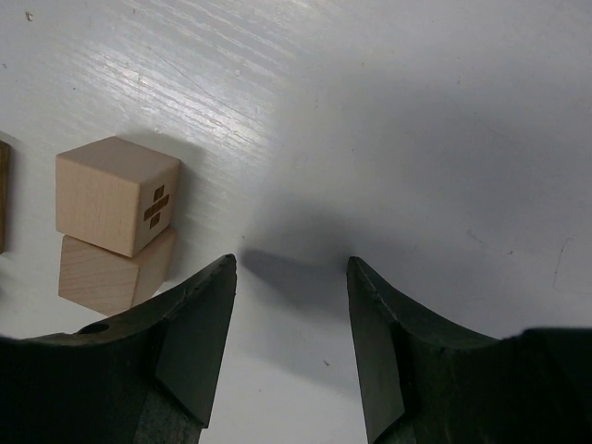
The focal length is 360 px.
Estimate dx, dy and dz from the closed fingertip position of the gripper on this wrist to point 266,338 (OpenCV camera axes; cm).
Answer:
(-1.2, 3.8, 2.4)

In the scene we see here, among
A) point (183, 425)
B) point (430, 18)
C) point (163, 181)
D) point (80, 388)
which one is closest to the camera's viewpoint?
point (80, 388)

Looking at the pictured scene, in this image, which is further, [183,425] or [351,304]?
[351,304]

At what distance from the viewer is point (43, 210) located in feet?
0.53

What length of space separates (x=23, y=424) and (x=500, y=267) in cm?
14.8

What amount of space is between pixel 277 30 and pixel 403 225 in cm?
8.2

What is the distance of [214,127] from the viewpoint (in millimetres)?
134

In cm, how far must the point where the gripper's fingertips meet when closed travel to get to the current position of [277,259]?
0.8

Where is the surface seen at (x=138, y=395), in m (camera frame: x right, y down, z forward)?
(-0.030, 0.032, 0.066)

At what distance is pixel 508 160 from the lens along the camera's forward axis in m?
0.12

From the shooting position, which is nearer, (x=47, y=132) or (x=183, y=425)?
(x=183, y=425)

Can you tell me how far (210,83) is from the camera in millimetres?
128

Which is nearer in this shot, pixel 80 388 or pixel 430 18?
pixel 80 388

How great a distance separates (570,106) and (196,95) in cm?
12.5

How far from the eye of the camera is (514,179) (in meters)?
0.13

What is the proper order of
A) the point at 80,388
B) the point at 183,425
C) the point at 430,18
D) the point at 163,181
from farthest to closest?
1. the point at 163,181
2. the point at 430,18
3. the point at 183,425
4. the point at 80,388

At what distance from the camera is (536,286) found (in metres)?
0.14

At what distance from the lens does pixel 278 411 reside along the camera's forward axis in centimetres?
19.3

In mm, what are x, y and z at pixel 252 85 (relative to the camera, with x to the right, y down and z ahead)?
(-18, -47, 126)

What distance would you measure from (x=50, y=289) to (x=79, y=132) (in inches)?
3.47

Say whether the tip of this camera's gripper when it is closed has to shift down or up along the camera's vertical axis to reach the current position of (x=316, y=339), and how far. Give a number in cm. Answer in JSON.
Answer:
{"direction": "down", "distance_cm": 3.7}

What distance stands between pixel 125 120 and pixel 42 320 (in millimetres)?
127

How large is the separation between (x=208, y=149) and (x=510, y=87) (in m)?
0.11

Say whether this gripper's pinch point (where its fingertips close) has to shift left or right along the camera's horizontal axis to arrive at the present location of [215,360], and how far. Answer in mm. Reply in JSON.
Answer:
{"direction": "left", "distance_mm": 23}

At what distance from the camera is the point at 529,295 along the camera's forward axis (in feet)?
0.47

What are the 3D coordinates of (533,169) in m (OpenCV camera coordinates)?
(0.079, -0.017, 0.124)

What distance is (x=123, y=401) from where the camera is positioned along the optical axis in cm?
6.2
